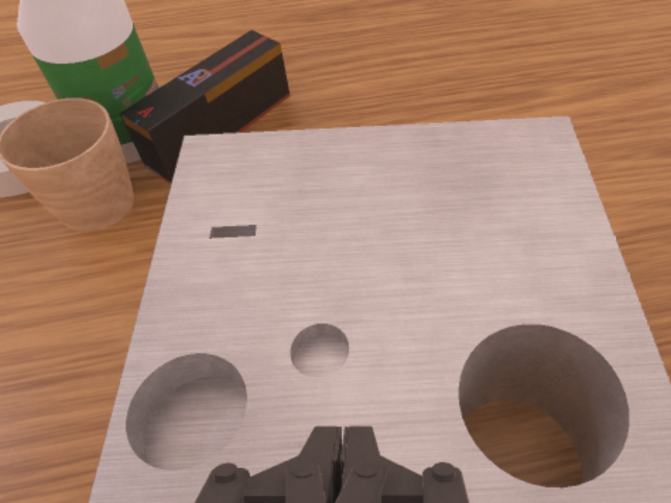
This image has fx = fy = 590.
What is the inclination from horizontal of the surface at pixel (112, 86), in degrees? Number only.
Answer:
90
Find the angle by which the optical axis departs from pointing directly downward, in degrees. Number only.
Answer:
37
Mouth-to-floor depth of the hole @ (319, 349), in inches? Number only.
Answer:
0.3
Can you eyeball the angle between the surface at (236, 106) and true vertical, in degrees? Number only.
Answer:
0
